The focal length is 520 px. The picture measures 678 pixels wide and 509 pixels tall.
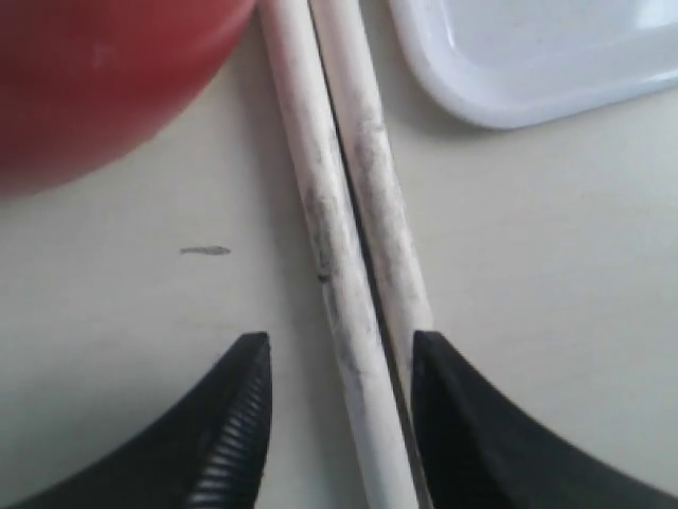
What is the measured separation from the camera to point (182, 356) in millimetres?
148

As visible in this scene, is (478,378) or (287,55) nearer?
(478,378)

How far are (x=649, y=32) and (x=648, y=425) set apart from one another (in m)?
0.127

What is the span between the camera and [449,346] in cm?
10.7

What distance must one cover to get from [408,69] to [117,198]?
0.092 m

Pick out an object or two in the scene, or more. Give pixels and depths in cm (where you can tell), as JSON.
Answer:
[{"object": "table", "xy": [127, 276], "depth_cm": 14.6}, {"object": "drumsticks", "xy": [320, 213], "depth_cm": 14.8}, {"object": "white tray", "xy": [531, 65], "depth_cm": 16.2}, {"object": "red drum", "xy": [95, 73]}]

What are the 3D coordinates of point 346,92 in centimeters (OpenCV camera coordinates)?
(0.3, -4.0, 15.1)

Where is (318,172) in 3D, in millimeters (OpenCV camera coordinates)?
(-5, -17, 147)

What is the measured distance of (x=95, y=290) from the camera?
0.144 m

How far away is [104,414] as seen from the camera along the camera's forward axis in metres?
0.145

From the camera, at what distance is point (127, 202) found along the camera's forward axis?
0.477 feet

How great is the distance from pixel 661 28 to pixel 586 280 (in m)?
0.084

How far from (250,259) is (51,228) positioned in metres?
0.054

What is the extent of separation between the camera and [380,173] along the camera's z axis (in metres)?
0.151

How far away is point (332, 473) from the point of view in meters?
0.155

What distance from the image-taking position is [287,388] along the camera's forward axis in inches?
6.02

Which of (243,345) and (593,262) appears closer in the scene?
(243,345)

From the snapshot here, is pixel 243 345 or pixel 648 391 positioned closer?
pixel 243 345
